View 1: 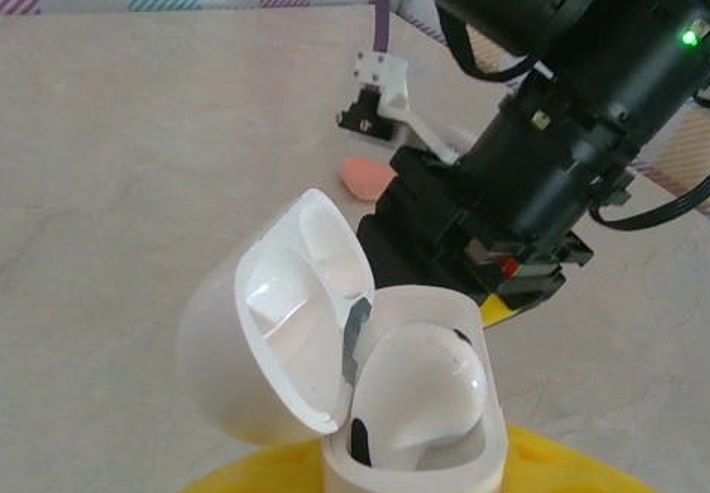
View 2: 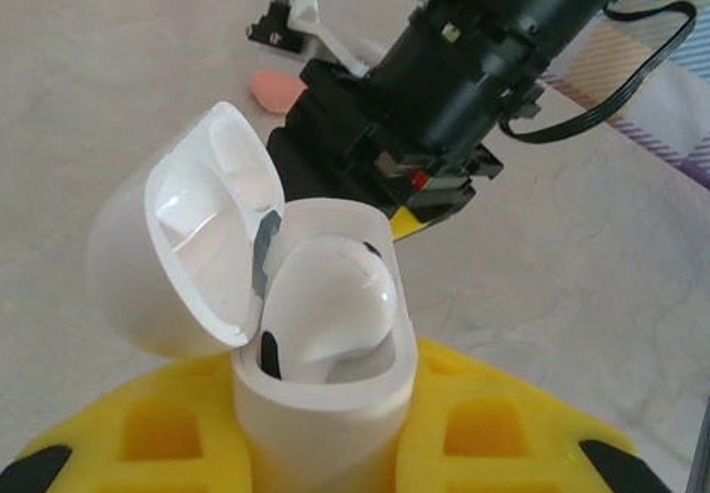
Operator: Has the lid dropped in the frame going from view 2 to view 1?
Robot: yes
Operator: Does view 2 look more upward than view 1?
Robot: no
